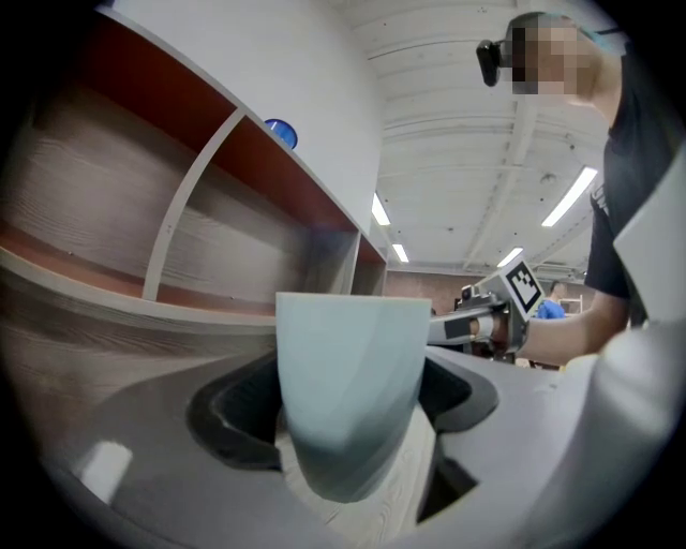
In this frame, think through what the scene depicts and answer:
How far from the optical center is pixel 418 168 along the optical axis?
5.851 feet

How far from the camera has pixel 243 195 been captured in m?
0.251

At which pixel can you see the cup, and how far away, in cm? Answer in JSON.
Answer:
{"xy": [348, 385], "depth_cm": 5.6}

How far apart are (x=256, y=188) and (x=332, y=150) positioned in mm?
359

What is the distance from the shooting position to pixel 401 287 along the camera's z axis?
5.114m

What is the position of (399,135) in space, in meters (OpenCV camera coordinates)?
(0.596, -1.533, 1.415)

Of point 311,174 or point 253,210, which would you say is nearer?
point 311,174

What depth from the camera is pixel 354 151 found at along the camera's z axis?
60.1 cm

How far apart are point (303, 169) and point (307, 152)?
25.6 cm

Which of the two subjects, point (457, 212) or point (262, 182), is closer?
point (262, 182)

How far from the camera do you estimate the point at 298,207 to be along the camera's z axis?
0.313 metres

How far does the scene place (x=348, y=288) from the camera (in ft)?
1.132

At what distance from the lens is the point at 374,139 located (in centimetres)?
79.5

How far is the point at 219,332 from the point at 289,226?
262 millimetres

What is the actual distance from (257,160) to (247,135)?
45 mm

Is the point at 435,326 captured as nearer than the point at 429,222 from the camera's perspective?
Yes

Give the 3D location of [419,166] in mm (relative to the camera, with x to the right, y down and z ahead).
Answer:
(965, -1399, 1769)

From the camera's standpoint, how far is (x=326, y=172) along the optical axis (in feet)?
1.504
